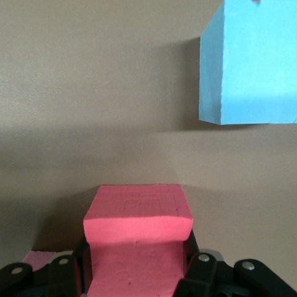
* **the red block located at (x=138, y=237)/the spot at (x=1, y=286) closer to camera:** the spot at (x=1, y=286)
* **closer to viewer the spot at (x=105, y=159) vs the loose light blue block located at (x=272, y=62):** the loose light blue block located at (x=272, y=62)
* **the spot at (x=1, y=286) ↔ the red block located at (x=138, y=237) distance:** 0.06 meters
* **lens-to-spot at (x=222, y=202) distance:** 0.19 meters
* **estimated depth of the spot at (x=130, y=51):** 0.17 meters
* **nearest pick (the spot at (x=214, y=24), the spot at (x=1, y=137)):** the spot at (x=214, y=24)
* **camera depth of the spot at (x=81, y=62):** 0.17 meters
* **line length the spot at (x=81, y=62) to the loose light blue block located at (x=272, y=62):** 0.12 meters
